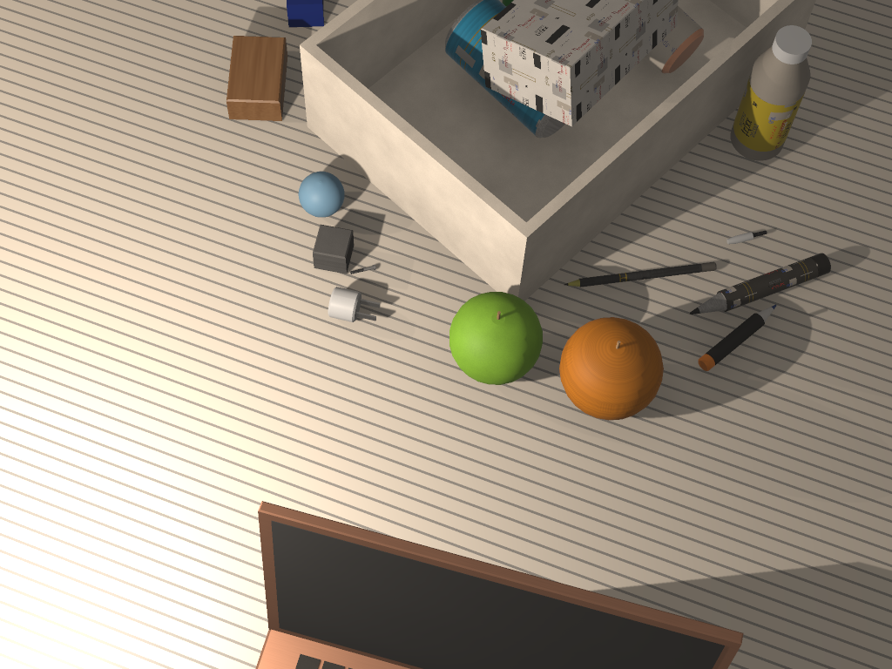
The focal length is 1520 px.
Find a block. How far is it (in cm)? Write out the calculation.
Location: (257, 78)
Opposite edges: (253, 120), (260, 36)
Span in pixels = sqrt((260 - 253)^2 + (120 - 36)^2) = 84 px
Physical span ≈ 7.8 cm
Distance = focal length * physical span / span in pixels = 1520 * 7.8 / 84 = 141.1 cm
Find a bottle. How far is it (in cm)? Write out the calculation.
Location: (773, 95)
Opposite edges: (748, 82), (801, 102)
Span in pixels = sqrt((801 - 748)^2 + (102 - 82)^2) = 57 px
Physical span ≈ 4.8 cm
Distance = focal length * physical span / span in pixels = 1520 * 4.8 / 57 = 128.0 cm
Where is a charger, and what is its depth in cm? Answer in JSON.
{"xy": [348, 305], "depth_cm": 126.3}
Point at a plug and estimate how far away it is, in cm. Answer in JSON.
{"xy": [745, 237], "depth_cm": 132.5}
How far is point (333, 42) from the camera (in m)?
1.283
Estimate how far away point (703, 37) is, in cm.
138.6
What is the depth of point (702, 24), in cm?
143.2
